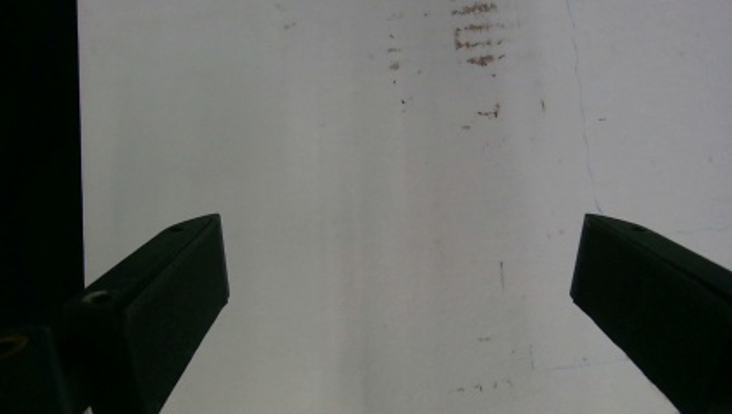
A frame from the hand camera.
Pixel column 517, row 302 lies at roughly 223 mm from the camera.
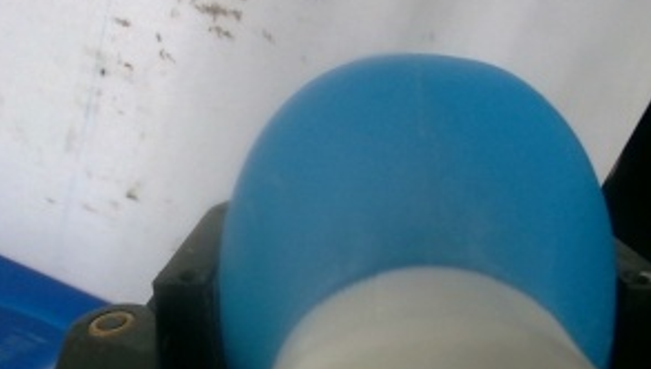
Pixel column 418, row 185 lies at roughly 72 mm from the camera.
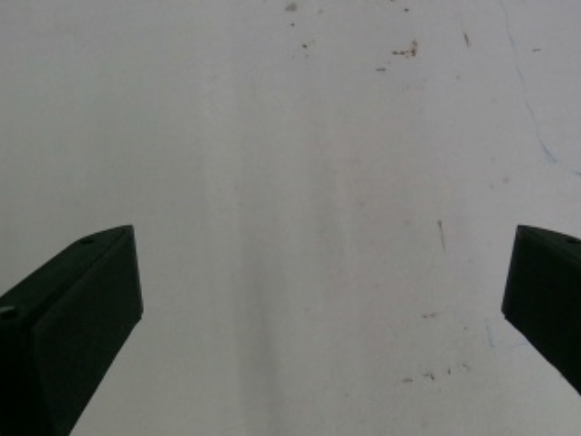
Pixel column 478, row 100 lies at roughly 207 mm from the camera.
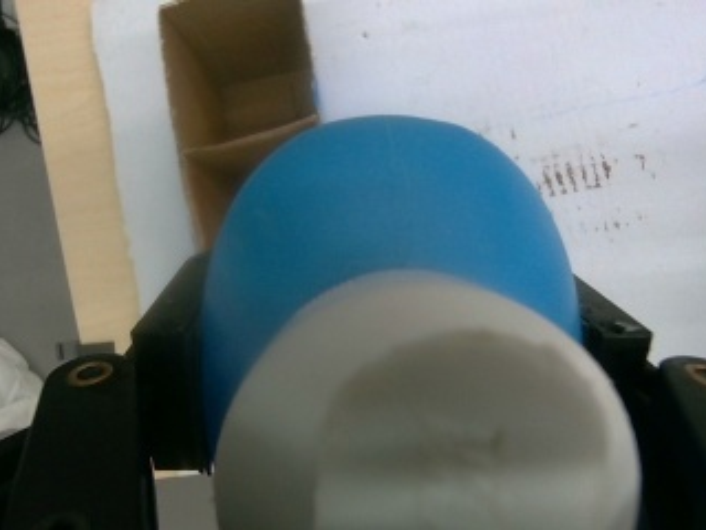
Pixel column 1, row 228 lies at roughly 1161 mm from the camera.
